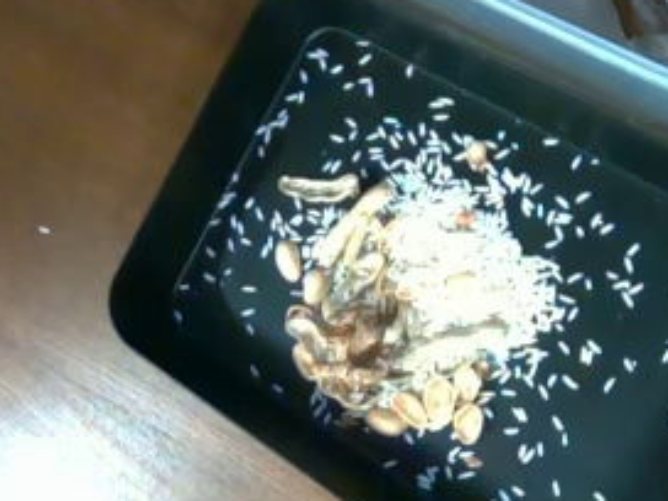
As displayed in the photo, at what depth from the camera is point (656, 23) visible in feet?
1.080

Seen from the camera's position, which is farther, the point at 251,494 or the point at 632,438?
the point at 251,494

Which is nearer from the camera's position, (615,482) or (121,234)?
(615,482)

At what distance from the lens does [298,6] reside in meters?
0.379

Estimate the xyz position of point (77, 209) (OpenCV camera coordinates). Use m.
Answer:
(-0.140, -0.022, 0.435)

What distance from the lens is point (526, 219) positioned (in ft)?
1.153

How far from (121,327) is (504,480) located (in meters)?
0.191

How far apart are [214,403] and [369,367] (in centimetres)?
7.6

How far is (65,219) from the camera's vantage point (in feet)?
1.435

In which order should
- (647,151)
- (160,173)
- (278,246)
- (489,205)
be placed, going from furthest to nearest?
(160,173) → (278,246) → (489,205) → (647,151)

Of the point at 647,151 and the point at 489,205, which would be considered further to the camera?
the point at 489,205

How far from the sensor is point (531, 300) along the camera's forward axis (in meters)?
0.347

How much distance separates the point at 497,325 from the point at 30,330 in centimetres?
25.7

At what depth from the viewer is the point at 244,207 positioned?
0.396m

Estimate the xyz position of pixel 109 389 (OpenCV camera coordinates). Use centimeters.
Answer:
(-12.0, 7.4, 42.1)

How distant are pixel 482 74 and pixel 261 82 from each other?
0.106 m

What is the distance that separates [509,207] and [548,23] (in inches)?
4.35

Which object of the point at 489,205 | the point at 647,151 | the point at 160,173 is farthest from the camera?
the point at 160,173

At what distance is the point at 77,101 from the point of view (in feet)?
1.445

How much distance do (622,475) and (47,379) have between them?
29.8 cm

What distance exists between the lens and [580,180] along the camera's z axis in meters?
0.345

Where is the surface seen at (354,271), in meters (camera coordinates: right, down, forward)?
(0.010, 0.010, 0.371)

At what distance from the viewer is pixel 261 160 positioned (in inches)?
15.58
